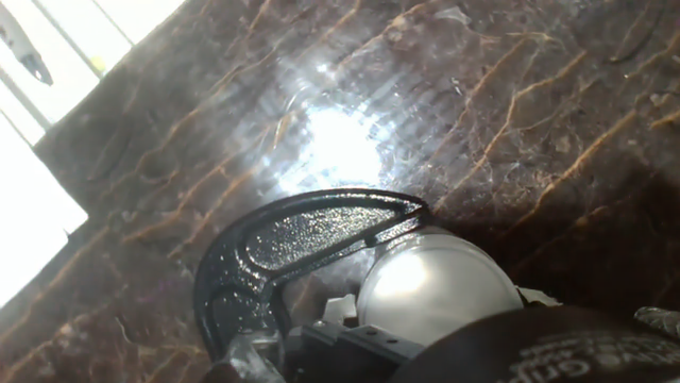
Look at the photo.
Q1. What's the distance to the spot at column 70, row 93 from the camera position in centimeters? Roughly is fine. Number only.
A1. 28

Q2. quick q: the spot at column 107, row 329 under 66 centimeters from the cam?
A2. Yep

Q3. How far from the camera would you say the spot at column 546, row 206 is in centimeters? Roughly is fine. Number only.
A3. 26

